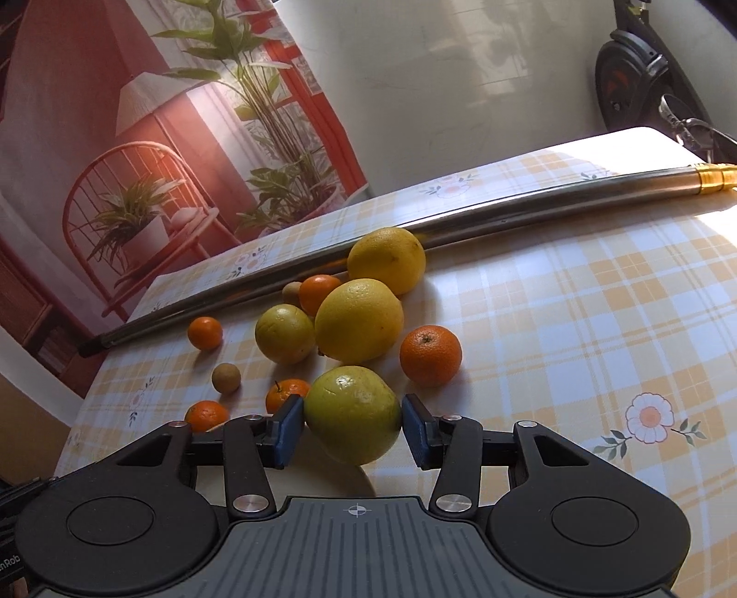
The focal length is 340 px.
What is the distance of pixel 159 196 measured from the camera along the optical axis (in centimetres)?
79.5

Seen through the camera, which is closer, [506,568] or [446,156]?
[506,568]

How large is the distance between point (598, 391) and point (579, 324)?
49 mm

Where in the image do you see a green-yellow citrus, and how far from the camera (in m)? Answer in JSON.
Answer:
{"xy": [353, 412], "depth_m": 0.123}

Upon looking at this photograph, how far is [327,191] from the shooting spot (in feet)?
3.642

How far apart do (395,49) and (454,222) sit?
3.649ft

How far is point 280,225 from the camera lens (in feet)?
3.488

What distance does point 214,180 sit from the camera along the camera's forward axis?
885mm

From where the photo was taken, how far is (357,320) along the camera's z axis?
0.214 meters

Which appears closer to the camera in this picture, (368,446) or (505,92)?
(368,446)

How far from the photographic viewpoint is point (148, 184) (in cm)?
76.5

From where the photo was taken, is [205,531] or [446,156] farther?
[446,156]

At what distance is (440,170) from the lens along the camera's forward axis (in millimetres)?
1336

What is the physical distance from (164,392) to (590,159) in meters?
0.547

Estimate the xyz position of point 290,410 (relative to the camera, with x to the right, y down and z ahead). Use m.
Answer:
(-0.028, 0.041, 0.119)

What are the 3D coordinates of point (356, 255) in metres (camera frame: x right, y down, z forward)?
(-0.009, -0.033, 0.262)

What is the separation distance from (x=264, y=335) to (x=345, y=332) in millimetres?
73

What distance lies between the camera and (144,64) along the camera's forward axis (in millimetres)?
617
